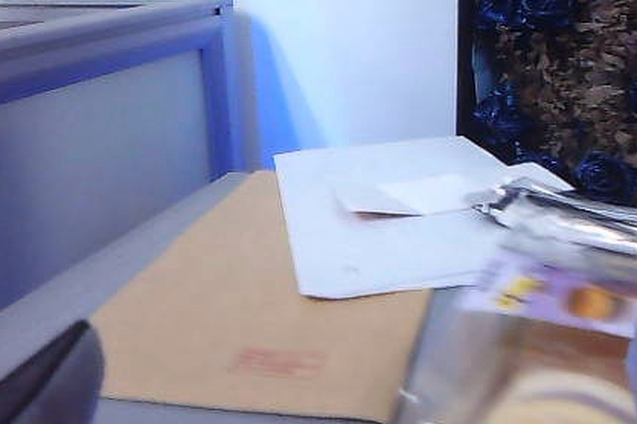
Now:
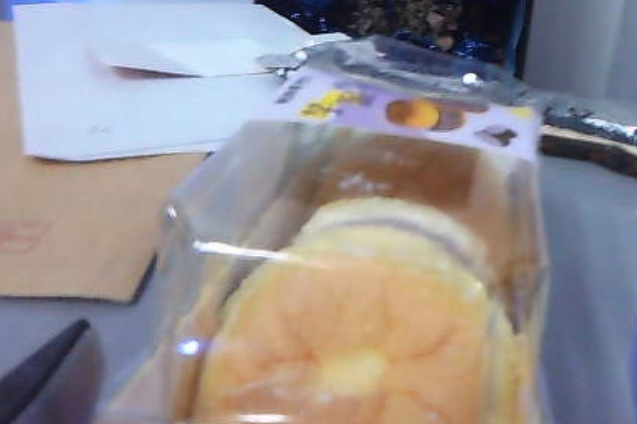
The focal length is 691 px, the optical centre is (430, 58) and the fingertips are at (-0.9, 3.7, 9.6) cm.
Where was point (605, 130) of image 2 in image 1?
out of view
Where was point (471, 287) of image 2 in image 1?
out of view
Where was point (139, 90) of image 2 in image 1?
[376, 232]
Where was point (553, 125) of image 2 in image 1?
out of view
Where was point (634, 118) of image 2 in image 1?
out of view
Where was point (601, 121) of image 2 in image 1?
out of view
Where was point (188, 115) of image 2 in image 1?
[414, 253]
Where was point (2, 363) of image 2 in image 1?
out of view
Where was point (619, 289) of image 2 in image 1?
out of view
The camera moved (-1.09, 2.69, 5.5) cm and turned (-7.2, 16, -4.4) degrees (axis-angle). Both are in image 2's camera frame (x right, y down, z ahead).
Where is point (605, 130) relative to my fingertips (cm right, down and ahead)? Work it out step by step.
In image 1: out of view, so can't triangulate
Estimated depth ≈ 30.1 cm
Right of the camera = (x - centre x) * depth / focal length = (605 - 430) * 30.1 / 691 = 7.6 cm
Down from the camera = (y - centre y) * depth / focal length = (130 - 58) * 30.1 / 691 = 3.1 cm
Offset = (right, down, depth) - fingertips = (7.6, 3.1, 30.1) - (-0.9, 3.7, 9.6) = (8.5, -0.6, 20.5) cm
Would closing now pinch that exact spot? no
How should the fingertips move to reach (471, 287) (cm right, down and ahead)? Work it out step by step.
In image 1: out of view, so can't triangulate
Estimated depth ≈ 12.5 cm
Right of the camera = (x - centre x) * depth / focal length = (471 - 430) * 12.5 / 691 = 0.7 cm
Down from the camera = (y - centre y) * depth / focal length = (287 - 58) * 12.5 / 691 = 4.1 cm
Offset = (right, down, depth) - fingertips = (0.7, 4.1, 12.5) - (-0.9, 3.7, 9.6) = (1.6, 0.4, 2.9) cm
Would closing now pinch that exact spot? no
